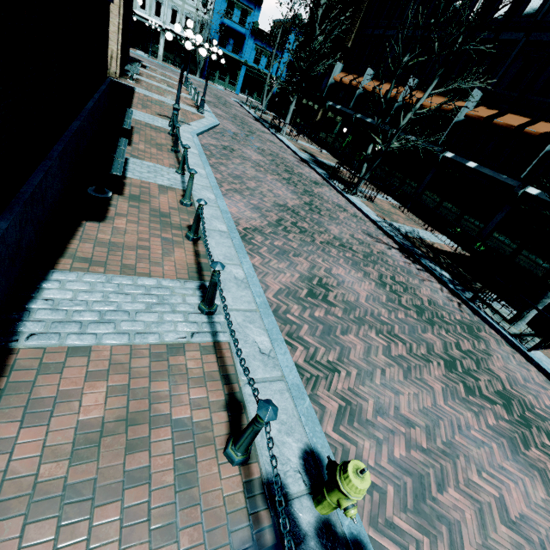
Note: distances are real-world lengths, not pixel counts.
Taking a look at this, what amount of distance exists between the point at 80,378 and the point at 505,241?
17.4 meters

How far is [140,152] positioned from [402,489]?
9.73 m

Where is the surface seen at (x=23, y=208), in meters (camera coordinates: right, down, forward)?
(-3.01, -0.80, 3.29)

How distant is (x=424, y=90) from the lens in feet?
58.9

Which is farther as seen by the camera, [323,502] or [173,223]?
[173,223]

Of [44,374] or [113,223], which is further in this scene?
[113,223]

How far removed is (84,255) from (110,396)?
2378 millimetres

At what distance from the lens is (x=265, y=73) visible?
130 ft

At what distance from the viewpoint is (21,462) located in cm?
219

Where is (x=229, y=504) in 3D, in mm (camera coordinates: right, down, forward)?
(-407, 2064, 2479)

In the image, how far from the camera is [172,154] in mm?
9211

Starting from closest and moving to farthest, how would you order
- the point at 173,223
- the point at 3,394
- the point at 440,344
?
1. the point at 3,394
2. the point at 173,223
3. the point at 440,344

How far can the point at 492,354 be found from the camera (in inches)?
270

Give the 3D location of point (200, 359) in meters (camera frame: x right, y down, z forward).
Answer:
(-0.95, 1.08, 3.51)

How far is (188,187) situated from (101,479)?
5.59 m

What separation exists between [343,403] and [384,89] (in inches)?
910

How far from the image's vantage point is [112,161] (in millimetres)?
5707

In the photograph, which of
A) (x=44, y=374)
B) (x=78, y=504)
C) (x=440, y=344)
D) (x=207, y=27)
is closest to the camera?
(x=78, y=504)

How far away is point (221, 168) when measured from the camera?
1042 centimetres

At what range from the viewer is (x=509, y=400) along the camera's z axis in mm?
5570

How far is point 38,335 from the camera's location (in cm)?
297

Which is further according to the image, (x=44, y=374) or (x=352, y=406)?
(x=352, y=406)

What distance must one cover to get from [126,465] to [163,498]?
17.0 inches
